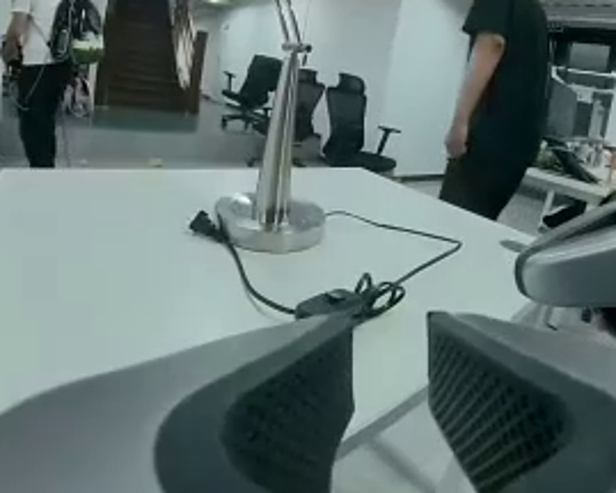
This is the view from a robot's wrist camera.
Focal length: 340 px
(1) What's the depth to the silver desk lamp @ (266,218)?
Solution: about 46 cm
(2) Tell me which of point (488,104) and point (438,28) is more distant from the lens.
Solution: point (438,28)
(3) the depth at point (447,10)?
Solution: about 317 cm
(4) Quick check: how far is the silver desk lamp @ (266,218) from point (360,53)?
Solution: about 358 cm
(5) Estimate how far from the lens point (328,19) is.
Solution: about 358 cm
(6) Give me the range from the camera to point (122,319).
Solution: about 28 cm
